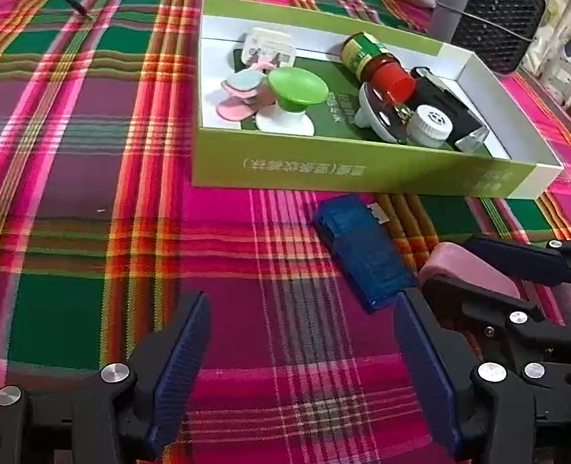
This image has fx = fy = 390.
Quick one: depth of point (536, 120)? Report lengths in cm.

~33.1 cm

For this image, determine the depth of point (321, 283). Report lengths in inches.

~6.3 in

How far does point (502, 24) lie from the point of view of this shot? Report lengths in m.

~0.286 m

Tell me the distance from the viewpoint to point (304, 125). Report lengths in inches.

~8.2 in

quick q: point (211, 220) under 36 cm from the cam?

Yes

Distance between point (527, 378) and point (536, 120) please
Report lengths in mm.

~337 mm

